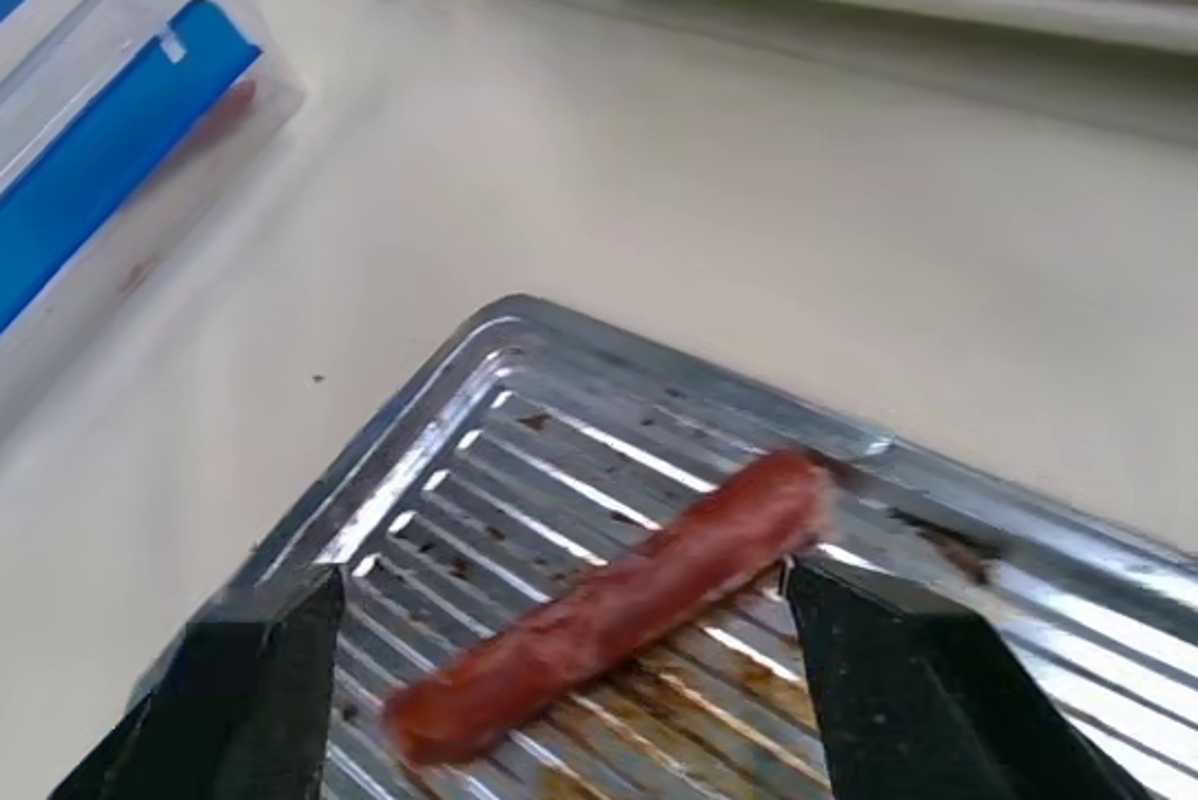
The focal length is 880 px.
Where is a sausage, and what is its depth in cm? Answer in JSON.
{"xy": [765, 515], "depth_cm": 15.4}
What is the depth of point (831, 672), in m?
0.089
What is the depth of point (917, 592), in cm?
8.2
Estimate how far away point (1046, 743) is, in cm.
6.2
